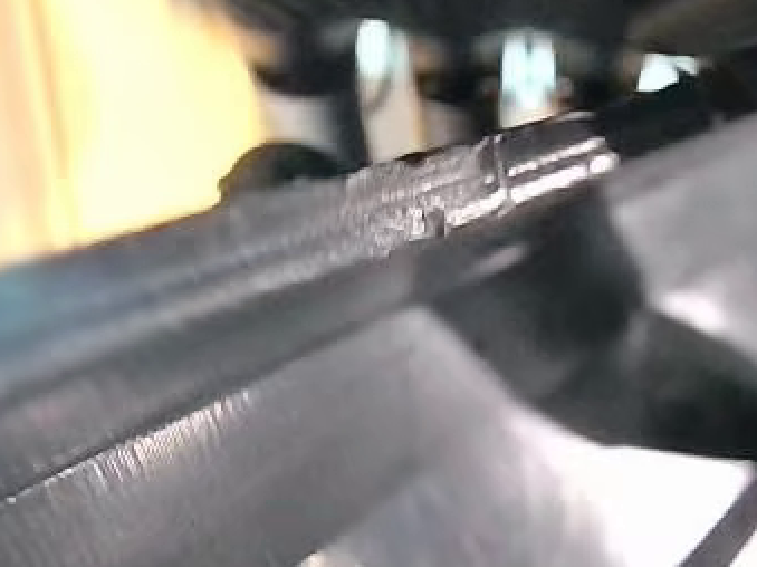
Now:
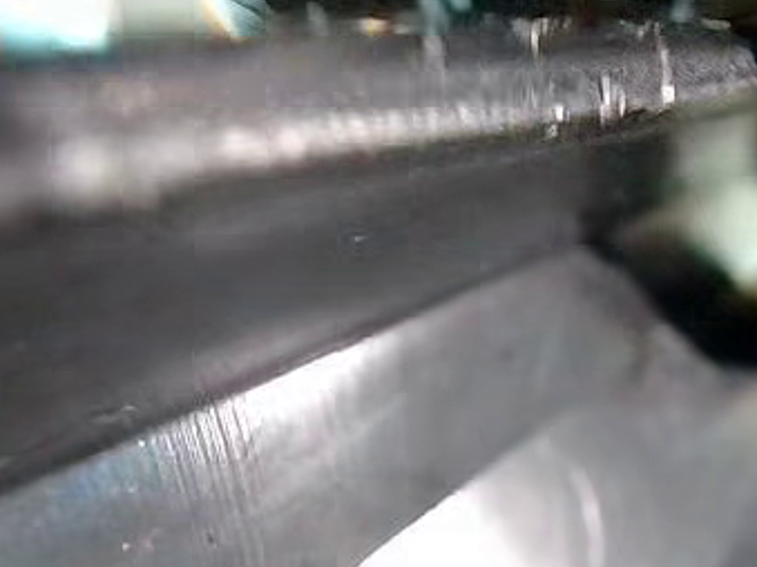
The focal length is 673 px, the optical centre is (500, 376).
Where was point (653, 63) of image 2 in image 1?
moved
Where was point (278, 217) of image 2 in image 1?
moved
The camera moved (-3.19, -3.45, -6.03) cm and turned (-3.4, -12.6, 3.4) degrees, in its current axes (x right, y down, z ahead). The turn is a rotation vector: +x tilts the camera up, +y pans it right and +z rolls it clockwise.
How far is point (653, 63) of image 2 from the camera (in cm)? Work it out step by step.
Match in image 1: it moved, so can't triangulate
Depth ≈ 6.0 cm
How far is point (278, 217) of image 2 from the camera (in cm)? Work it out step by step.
Match in image 1: it moved, so can't triangulate
Depth ≈ 4.8 cm
